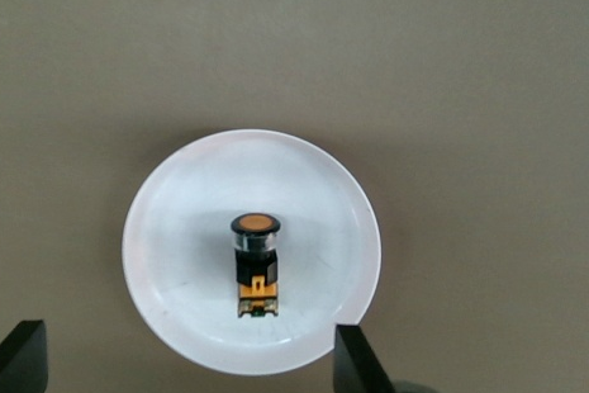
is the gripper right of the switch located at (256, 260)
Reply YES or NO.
NO
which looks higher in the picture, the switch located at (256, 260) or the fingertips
In the picture, the switch located at (256, 260) appears higher than the fingertips.
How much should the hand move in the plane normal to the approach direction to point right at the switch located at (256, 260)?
Move 1.3 in right and 1.2 in down.
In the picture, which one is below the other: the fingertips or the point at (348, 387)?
The point at (348, 387) appears below the fingertips in the picture.
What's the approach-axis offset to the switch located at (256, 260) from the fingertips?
The switch located at (256, 260) is 6.6 in ahead.
